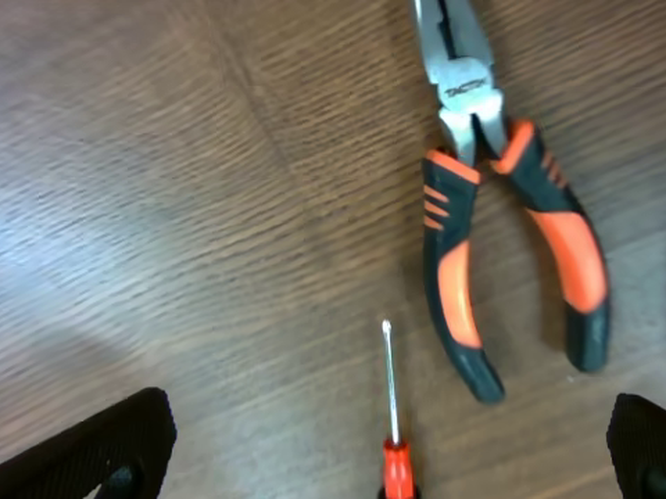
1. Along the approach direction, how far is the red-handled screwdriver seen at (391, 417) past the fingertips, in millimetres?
about 59 mm
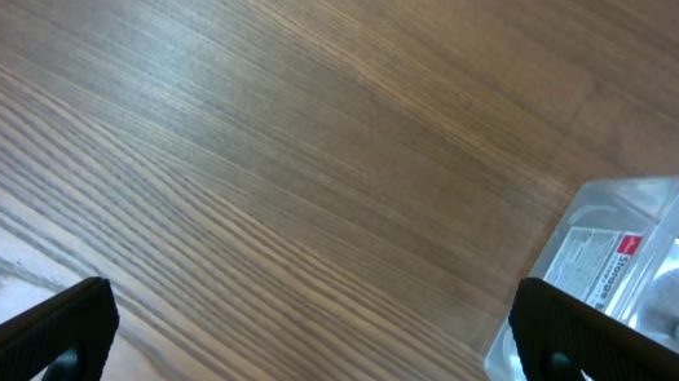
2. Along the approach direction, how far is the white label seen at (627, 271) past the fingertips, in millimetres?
about 97 mm
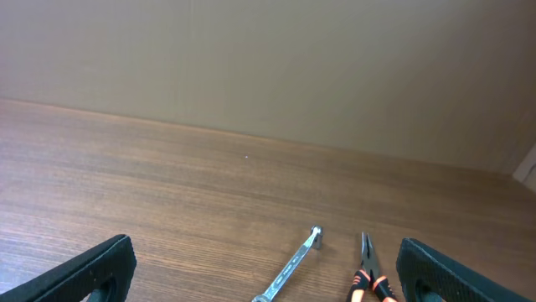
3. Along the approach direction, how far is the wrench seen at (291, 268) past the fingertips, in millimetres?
about 150 mm
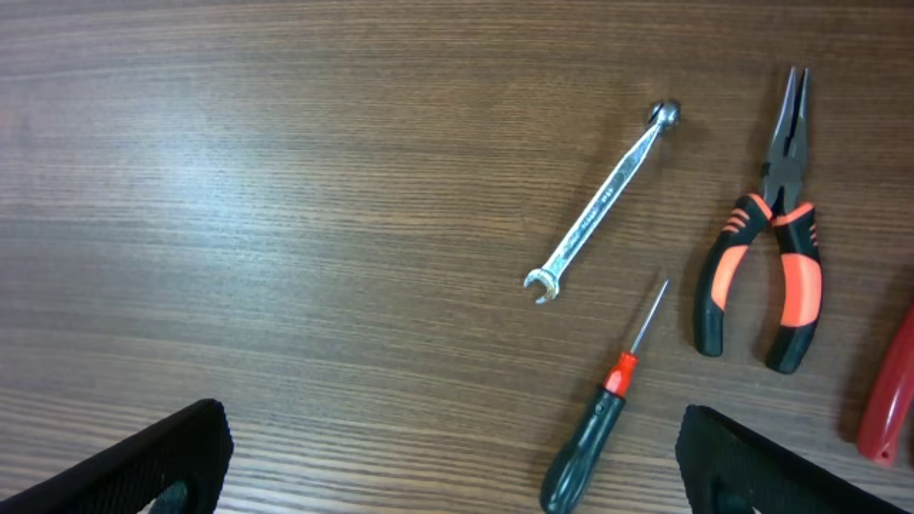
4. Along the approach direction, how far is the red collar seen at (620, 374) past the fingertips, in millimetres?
about 133 mm
